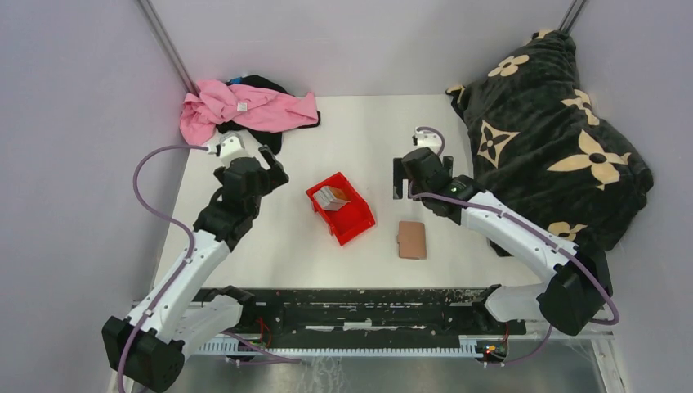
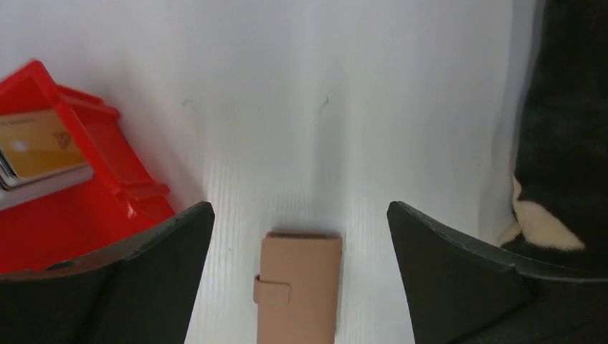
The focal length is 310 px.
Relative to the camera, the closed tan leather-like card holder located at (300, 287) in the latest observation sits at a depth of 28.0 cm.
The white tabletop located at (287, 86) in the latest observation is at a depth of 30.4 cm.
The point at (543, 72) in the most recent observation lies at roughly 26.0 cm from the camera.
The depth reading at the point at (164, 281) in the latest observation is 9.8 cm.
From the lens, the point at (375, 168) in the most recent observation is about 30.4 cm away.
